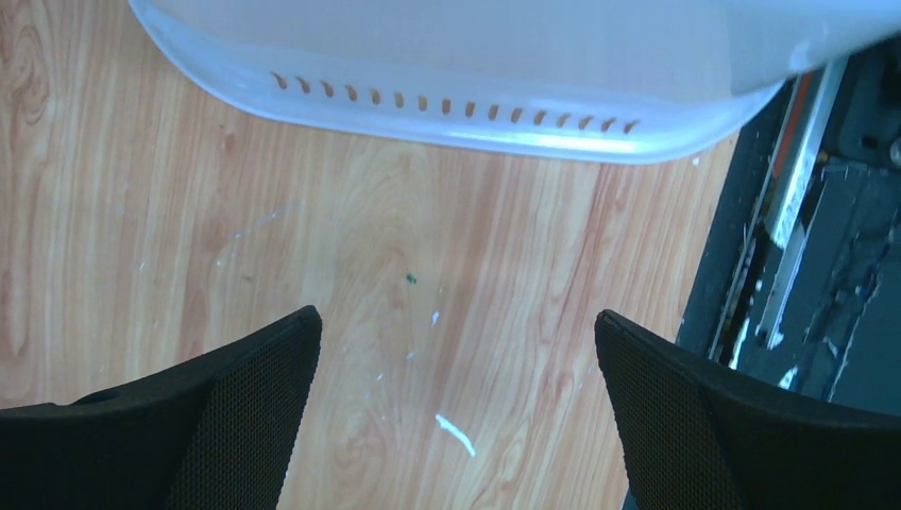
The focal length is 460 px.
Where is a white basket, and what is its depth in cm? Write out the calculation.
Position in the image: (352, 66)
Edges: (154, 40), (771, 96)
Apparent span = √((771 - 154)² + (96 - 40)²) = 620 px
Physical span ≈ 31.6 cm
Depth = focal length · physical span / apparent span = 460 · 31.6 / 620 = 23.4 cm
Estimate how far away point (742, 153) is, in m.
0.252
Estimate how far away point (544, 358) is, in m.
0.261
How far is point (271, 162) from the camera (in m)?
0.237
